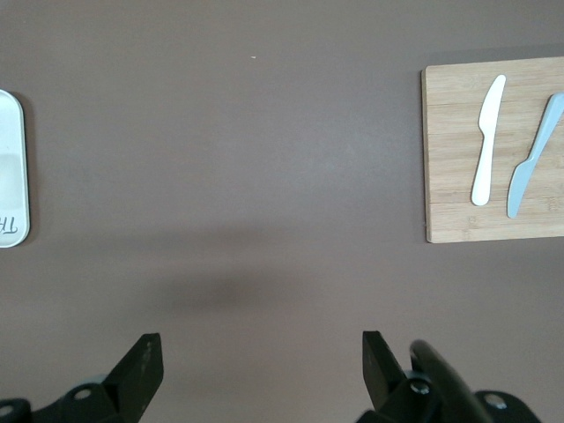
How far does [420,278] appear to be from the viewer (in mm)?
482

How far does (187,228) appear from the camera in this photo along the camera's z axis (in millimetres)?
483

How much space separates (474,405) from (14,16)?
2.119 feet

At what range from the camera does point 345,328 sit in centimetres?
49.0

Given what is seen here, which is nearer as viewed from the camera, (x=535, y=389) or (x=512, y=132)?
(x=512, y=132)

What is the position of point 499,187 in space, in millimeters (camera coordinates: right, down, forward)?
(290, -35, 456)

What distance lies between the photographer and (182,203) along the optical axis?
18.90 inches

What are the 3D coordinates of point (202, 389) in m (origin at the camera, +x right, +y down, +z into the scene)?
(-0.121, 0.262, 0.501)

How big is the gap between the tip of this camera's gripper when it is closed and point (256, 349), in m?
0.360

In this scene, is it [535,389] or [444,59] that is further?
[535,389]

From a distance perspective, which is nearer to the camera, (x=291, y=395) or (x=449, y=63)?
(x=449, y=63)

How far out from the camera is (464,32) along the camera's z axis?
45.5 cm

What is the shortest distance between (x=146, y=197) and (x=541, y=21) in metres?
0.587

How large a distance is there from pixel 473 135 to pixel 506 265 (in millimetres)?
191

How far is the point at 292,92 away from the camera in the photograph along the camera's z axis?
465 millimetres

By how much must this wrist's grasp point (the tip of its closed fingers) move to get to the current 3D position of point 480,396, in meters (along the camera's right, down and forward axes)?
(0.069, -0.006, -0.064)

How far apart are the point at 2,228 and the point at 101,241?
0.476 feet

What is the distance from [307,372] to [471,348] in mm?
241

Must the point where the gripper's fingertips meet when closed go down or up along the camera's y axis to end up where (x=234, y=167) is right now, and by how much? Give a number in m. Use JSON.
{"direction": "up", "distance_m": 0.122}

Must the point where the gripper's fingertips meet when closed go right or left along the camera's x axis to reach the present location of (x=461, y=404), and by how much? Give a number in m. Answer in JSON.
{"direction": "right", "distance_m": 0.063}

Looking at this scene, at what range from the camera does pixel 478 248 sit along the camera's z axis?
47.7 centimetres

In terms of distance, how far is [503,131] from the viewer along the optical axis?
0.450m

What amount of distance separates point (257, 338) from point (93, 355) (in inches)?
9.65

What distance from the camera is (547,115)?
0.446 meters

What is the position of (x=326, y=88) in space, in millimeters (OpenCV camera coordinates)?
(58, -170, 464)
